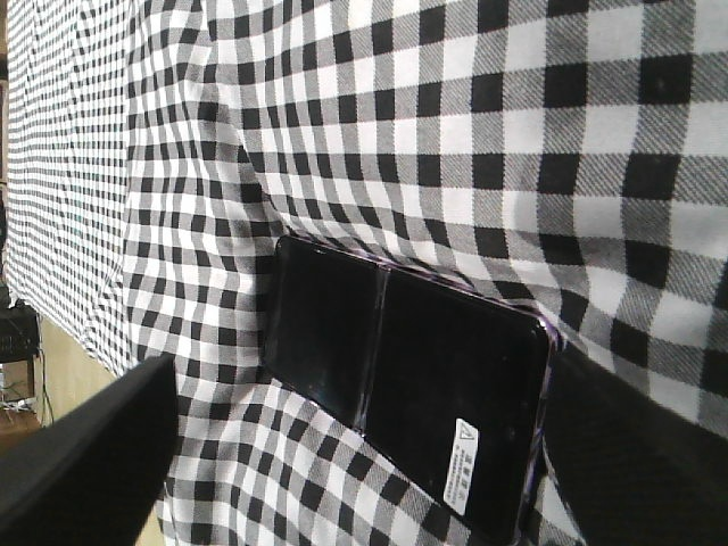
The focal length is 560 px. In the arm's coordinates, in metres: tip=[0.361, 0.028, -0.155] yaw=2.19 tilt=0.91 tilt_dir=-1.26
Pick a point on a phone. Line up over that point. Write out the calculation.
Phone: pixel (436, 369)
Spot straight below the gripper: (538, 347)
Error right in the image ≈ -0.040 m
Error up in the image ≈ -0.018 m
Image right, in the arm's axes = (cos(yaw), sin(yaw)) = (cos(2.19), sin(2.19)) = (-0.580, 0.814)
Image up, in the arm's axes = (-sin(yaw), cos(yaw)) = (-0.814, -0.580)
Move = error right · image right + error up · image up = -0.040 · (-0.580, 0.814) + (-0.018) · (-0.814, -0.580) = (0.038, -0.022) m
New position = tip + move = (0.361, 0.028) + (0.038, -0.022) = (0.399, 0.006) m
Distance to move = √(0.038² + (-0.022)²) = 0.044 m
Lined up before moving (within 0.02 m)? 0.044 ≥ 0.02, so no
